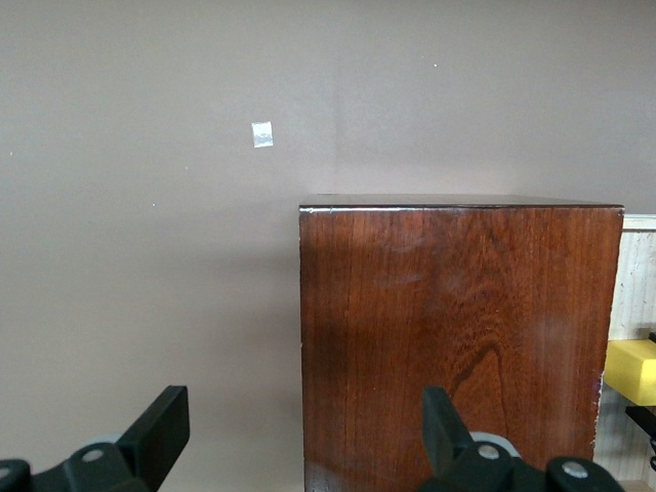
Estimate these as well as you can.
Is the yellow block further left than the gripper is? No
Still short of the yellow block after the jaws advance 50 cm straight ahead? No
